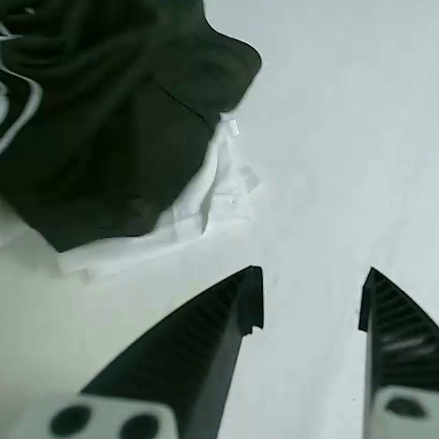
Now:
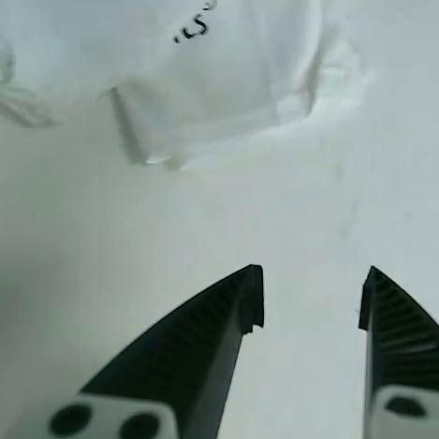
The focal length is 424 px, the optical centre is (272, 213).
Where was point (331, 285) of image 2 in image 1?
[224, 266]
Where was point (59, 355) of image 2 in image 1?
[13, 403]
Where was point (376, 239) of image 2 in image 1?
[248, 219]
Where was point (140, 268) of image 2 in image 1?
[60, 308]
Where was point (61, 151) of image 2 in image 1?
out of view
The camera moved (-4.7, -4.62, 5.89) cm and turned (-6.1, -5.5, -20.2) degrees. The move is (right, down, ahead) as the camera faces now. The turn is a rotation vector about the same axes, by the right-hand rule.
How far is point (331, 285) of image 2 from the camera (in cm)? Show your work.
Same point in image 1: (224, 266)
Lens distortion: small
Corrected for the turn = (224, 266) rotated by (6.1, 5.5, 20.2) degrees = (257, 209)
Shift in y = 209 − 285 = -76 px
Pixels from centre = 209 − 213 = -4 px
Depth = (focal length × move down − pixels from centre × move ahead) ÷ shift = (424 × (-4.62) − (-4) × 5.89) ÷ (-76) = (-1958.88 − (-23.56)) ÷ (-76) = -1935.32 ÷ (-76) = 25.5 cm
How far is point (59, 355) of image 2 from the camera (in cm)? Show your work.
Same point in image 1: (13, 403)
Lens distortion: small
Corrected for the turn = (13, 403) rotated by (6.1, 5.5, 20.2) degrees = (35, 259)
Shift in y = 259 − 355 = -96 px
Pixels from centre = 259 − 213 = 46 px
Depth = (focal length × move down − pixels from centre × move ahead) ÷ shift = (424 × (-4.62) − 46 × 5.89) ÷ (-96) = (-1958.88 − 270.94) ÷ (-96) = -2229.82 ÷ (-96) = 23.2 cm
